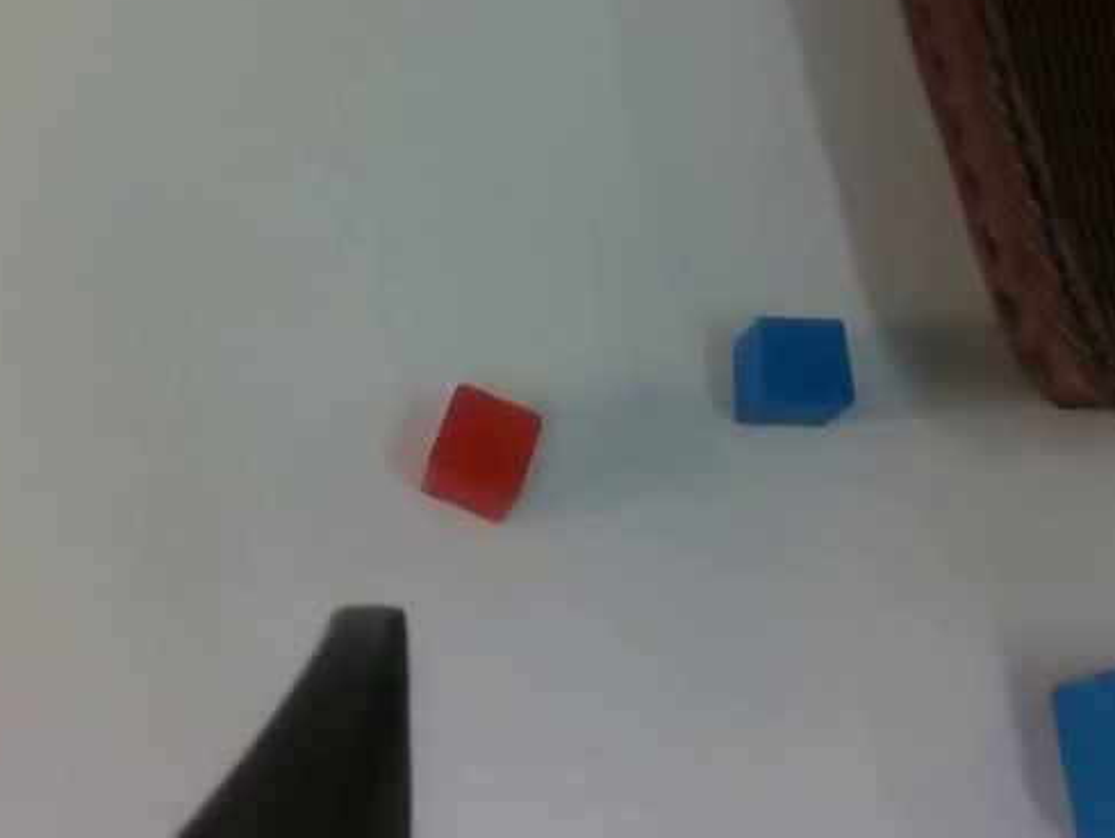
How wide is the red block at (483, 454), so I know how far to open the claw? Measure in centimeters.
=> Approximately 2.9 cm
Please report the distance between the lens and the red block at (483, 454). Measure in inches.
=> Approximately 16.5 in
